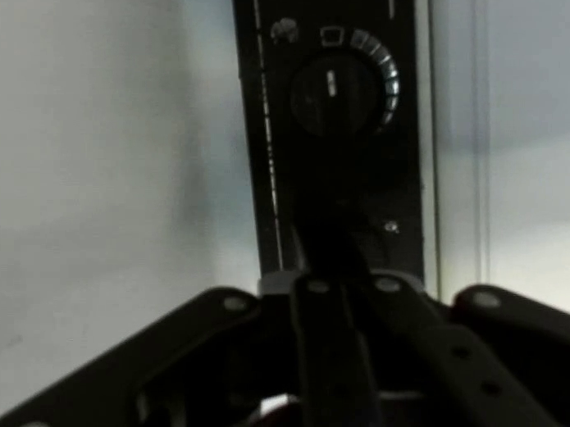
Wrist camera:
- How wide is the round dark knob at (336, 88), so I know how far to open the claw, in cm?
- 2.5 cm
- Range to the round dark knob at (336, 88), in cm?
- 16.9 cm
